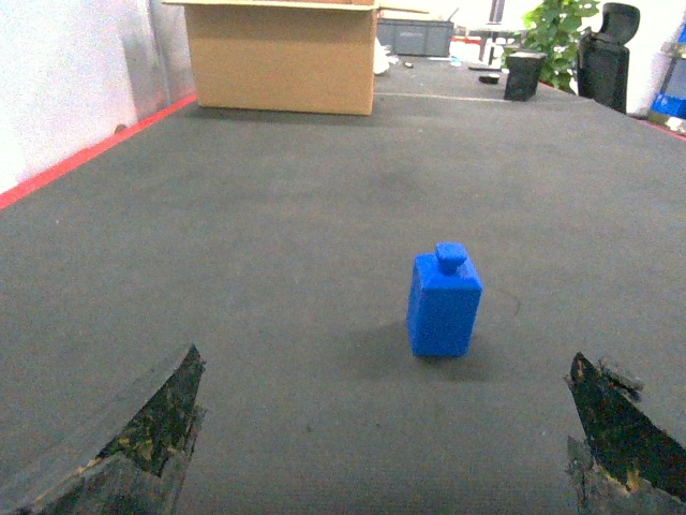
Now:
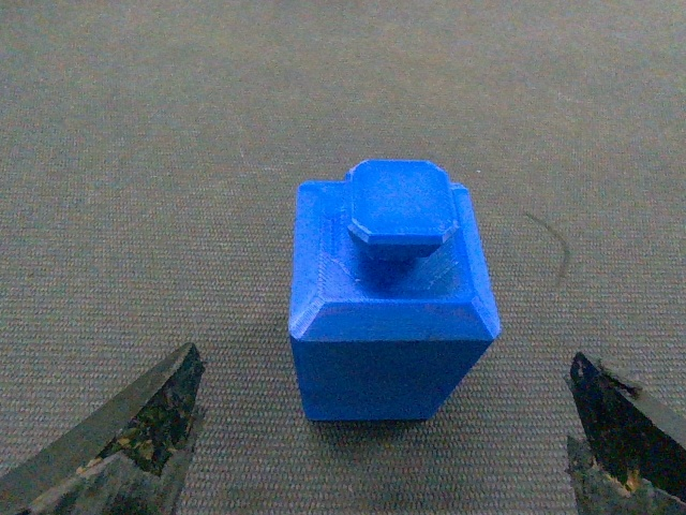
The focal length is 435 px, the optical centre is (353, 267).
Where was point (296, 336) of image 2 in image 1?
[425, 286]
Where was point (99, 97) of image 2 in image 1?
[287, 243]
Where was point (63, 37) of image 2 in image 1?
[260, 219]
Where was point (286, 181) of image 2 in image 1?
[385, 277]
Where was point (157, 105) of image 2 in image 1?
[315, 247]
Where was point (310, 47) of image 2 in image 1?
[382, 223]
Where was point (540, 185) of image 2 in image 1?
[504, 279]
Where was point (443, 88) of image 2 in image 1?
[452, 241]
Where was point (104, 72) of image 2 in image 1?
[285, 233]
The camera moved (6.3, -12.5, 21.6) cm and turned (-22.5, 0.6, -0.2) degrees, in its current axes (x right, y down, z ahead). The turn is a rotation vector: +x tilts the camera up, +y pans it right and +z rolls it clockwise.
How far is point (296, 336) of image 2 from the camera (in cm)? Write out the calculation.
In image 1: (425, 286)
Lens distortion: small
Without the rotation = (425, 286) rotated by (22.5, -0.6, 0.2) degrees = (425, 109)
Disparity in y = 109 - 336 = -227 px
Pixels from centre = 109 - 267 = -158 px
Depth = (focal length * move down - pixels from centre * move ahead) / disparity = (435 * (-12.5) - (-158) * 21.6) / (-227) = (-5437.5 - (-3412.8)) / (-227) = -2024.7 / (-227) = 8.9 cm
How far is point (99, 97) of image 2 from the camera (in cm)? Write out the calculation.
In image 1: (287, 243)
Lens distortion: small
Without the rotation = (287, 243) rotated by (22.5, -0.6, 0.2) degrees = (275, 58)
Disparity in x = 275 - 99 = 176 px
Pixels from centre = 275 - 353 = -78 px
Depth = (focal length * move right - pixels from centre * move ahead) / disparity = (435 * 6.3 - (-78) * 21.6) / 176 = (2740.5 - (-1684.8)) / 176 = 4425.3 / 176 = 25.1 cm
